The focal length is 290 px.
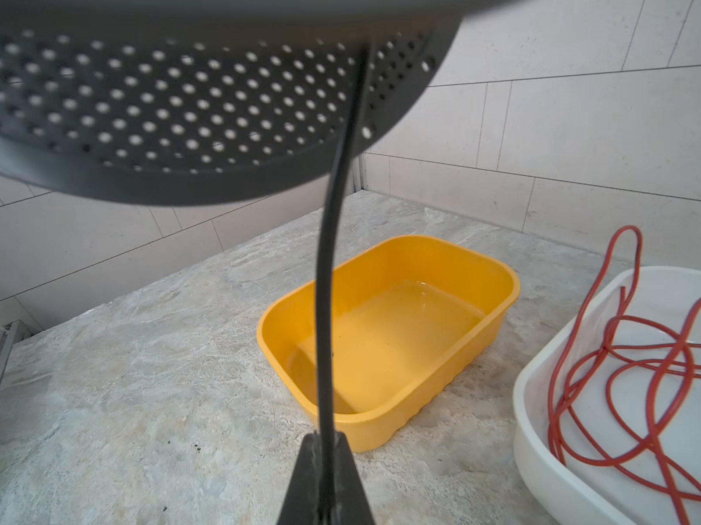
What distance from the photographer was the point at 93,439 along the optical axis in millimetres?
263

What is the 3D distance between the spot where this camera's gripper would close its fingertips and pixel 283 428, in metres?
0.196

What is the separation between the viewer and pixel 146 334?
0.384 meters

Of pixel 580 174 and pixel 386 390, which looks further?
pixel 580 174

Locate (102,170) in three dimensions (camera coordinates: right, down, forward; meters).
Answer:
(-0.058, -0.020, 0.066)

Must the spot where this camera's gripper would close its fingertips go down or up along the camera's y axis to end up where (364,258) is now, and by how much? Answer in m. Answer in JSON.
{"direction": "up", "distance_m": 0.059}

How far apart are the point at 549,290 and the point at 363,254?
0.227 meters

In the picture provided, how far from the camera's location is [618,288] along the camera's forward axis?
0.276m

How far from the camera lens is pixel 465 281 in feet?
1.158

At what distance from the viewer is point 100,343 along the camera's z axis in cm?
38.0

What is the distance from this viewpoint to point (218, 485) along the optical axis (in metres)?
0.223

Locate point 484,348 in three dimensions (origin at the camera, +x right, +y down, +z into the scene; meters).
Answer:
(0.136, 0.085, 0.313)

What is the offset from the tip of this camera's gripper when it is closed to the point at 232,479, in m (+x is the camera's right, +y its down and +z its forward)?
(-0.088, 0.111, 0.135)

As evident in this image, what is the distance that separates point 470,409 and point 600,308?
132 mm

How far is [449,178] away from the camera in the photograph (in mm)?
602

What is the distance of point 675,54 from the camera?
1.152 feet

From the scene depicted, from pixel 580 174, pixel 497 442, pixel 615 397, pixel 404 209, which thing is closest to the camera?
pixel 497 442

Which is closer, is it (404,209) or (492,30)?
(492,30)

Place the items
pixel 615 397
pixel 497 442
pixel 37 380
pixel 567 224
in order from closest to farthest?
pixel 497 442 < pixel 615 397 < pixel 37 380 < pixel 567 224

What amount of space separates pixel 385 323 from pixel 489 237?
251mm

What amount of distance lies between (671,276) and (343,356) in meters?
0.301

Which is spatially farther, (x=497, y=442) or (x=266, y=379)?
(x=266, y=379)

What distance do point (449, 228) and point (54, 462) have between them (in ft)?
1.912

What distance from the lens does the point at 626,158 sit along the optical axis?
40.5 centimetres

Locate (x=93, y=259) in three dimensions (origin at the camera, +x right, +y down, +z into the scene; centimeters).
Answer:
(-45.4, -0.6, 48.5)

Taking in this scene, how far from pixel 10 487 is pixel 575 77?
742 millimetres

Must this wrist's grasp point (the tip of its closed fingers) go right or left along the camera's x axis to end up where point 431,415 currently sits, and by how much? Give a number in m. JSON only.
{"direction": "right", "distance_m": 0.079}
